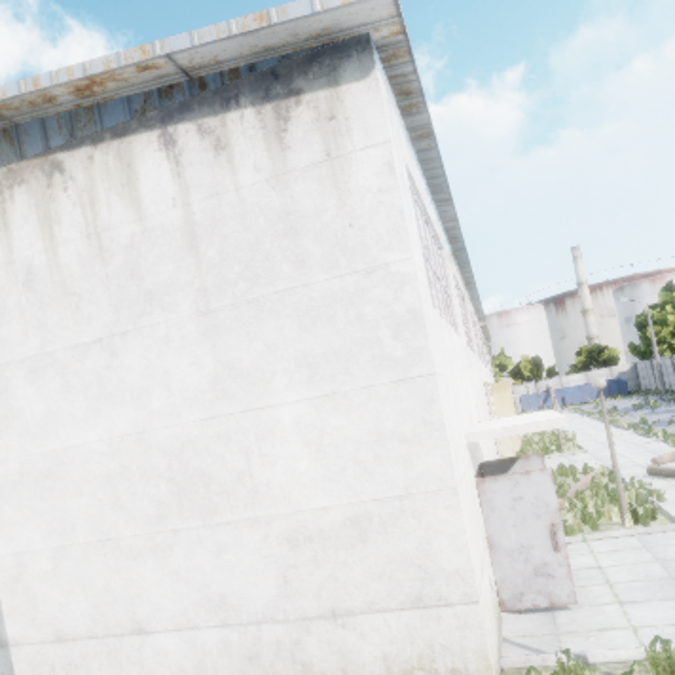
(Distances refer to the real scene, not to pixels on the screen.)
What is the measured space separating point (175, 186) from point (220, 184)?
25.3 inches

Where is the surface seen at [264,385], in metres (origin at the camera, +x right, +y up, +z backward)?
(-0.92, -0.63, -7.53)

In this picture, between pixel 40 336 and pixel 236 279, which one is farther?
pixel 40 336

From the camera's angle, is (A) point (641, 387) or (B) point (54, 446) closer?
(B) point (54, 446)

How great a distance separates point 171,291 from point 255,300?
3.87 feet

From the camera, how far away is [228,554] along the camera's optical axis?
7473 mm

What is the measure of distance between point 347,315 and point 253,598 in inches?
147

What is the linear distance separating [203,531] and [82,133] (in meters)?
5.57

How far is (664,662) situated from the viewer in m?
6.54

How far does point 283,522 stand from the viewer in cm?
732

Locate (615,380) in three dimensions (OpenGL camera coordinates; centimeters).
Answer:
(3173, -521, -6985)

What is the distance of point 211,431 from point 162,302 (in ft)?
5.95

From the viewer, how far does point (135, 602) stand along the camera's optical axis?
7764 millimetres

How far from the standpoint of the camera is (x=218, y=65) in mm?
7901

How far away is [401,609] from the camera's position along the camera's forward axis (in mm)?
6848

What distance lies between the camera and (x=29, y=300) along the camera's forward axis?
855 centimetres

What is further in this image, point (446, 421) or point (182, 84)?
point (182, 84)

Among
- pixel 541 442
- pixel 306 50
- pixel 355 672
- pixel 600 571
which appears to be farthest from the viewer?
pixel 541 442

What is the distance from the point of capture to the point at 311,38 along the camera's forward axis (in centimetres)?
756

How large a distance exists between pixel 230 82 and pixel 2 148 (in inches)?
139

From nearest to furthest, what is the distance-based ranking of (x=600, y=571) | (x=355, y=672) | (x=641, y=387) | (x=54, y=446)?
(x=355, y=672)
(x=54, y=446)
(x=600, y=571)
(x=641, y=387)

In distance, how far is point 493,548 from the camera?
9.49 m

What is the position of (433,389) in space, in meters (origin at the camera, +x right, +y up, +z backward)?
(1.10, -0.63, -6.98)
